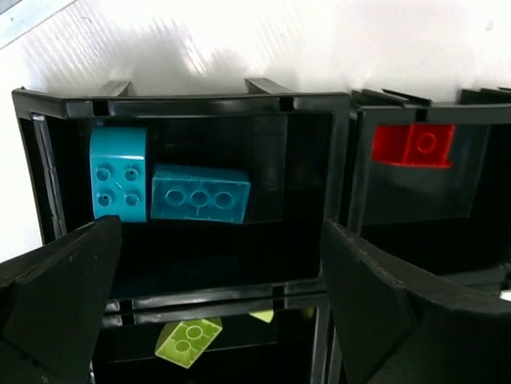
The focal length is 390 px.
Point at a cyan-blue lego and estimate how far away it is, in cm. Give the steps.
Position in the image: (117, 147)
Edge pixels: (91, 174), (146, 174)
Apparent span = 146 - 91 = 55 px
Real span ≈ 3.1 cm
Distance from the camera = focal length * real span / apparent span = 390 * 3.1 / 55 = 22.0 cm
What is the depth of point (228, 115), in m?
0.190
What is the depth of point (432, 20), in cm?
27.1
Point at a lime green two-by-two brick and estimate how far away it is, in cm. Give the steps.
Position in the image: (182, 342)
Edge pixels: (157, 346), (211, 342)
Apparent span = sqrt((211 - 157)^2 + (346 - 342)^2) = 54 px
Real span ≈ 4.2 cm
Distance from the camera = focal length * real span / apparent span = 390 * 4.2 / 54 = 30.3 cm
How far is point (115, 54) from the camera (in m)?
0.245
